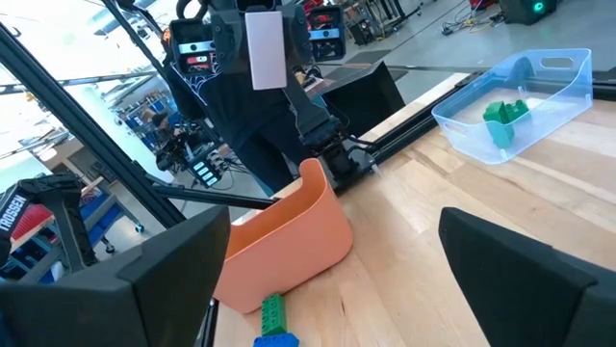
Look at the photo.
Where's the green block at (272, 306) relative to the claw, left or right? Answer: Looks like left.
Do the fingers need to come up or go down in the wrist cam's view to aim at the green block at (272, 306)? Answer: Down, in the image.
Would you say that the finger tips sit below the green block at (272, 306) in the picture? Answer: No.
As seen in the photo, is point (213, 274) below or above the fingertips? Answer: In the photo, point (213, 274) is below the fingertips.
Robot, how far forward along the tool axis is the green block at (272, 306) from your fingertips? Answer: 26.5 cm.
